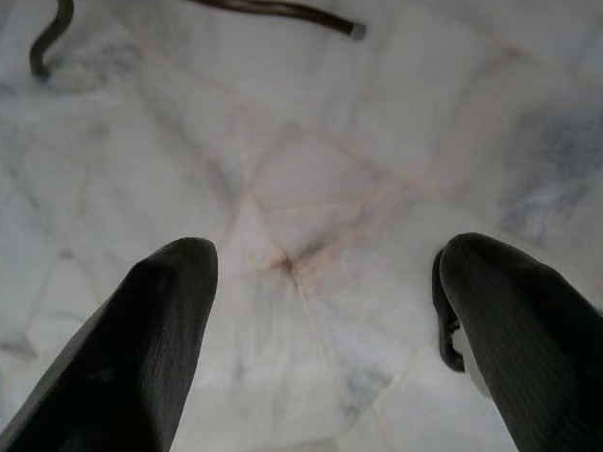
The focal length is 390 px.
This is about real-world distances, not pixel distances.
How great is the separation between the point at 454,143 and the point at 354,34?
10.09 inches

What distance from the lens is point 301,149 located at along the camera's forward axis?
68.6cm

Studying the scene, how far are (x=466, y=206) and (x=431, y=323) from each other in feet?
0.663

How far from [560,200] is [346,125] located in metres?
0.365

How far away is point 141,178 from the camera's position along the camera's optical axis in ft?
2.550

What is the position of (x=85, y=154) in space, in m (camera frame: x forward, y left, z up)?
(0.824, 0.460, 0.154)

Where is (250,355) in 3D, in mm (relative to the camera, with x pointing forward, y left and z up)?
(712, 94, -238)

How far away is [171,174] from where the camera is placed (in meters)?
0.752

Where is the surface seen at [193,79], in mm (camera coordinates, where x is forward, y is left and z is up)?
(771, 216, 294)

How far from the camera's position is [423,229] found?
0.643 m

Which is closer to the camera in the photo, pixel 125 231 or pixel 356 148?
pixel 356 148

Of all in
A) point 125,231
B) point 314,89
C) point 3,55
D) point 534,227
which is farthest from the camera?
point 3,55

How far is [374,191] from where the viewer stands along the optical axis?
0.658 m

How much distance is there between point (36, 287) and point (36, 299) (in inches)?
1.07

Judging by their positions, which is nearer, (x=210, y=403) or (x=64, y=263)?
(x=210, y=403)

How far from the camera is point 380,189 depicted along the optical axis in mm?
656

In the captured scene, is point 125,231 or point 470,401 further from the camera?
point 125,231

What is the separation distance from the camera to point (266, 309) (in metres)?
0.703

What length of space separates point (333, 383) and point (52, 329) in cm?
61.3

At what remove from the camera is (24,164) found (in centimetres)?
85.4

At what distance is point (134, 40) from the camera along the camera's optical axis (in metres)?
0.819

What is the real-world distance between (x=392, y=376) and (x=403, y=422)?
3.19 inches

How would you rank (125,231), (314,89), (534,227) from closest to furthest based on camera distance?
(534,227) < (314,89) < (125,231)
